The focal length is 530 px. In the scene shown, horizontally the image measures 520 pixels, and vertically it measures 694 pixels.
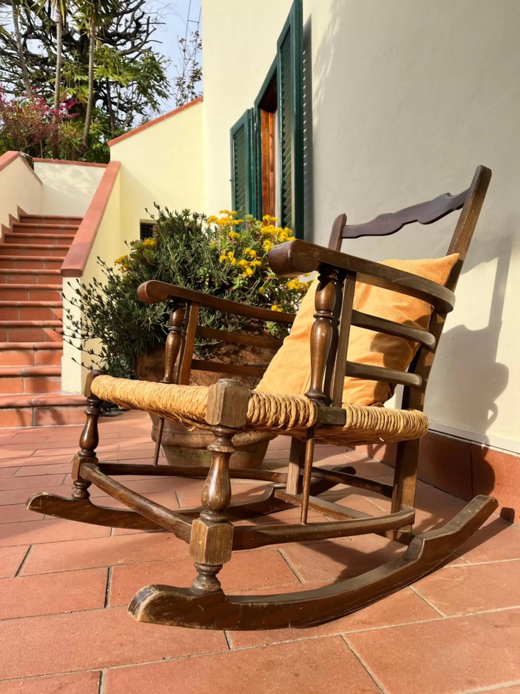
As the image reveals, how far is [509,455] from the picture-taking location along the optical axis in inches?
61.3

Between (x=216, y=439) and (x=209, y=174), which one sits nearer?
(x=216, y=439)

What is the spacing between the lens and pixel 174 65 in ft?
34.0

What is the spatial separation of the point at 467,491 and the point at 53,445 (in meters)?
2.06

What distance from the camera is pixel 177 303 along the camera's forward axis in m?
1.51

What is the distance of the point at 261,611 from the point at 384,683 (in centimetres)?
22

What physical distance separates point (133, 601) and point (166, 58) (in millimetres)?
11615

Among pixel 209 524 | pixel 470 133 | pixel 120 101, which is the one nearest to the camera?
pixel 209 524

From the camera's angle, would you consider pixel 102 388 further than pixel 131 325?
No

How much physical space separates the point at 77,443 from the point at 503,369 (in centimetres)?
213

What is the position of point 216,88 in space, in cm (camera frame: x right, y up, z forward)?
(-51, 307, 625)

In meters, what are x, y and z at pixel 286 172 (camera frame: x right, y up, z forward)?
(0.18, 1.19, 3.60)

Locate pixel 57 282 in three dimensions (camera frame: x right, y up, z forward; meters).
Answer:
(-2.01, 0.64, 5.23)

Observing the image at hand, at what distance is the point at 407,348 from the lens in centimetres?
137

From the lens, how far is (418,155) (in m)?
2.04

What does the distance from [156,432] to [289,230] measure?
3.65 ft

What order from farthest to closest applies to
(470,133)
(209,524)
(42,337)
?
(42,337) → (470,133) → (209,524)

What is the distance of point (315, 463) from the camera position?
235 cm

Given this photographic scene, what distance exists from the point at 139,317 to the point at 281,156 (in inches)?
79.0

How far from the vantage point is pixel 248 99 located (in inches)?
192

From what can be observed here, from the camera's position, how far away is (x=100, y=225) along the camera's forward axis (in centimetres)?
507

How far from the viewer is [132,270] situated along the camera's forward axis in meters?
2.42

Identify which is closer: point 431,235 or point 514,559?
point 514,559
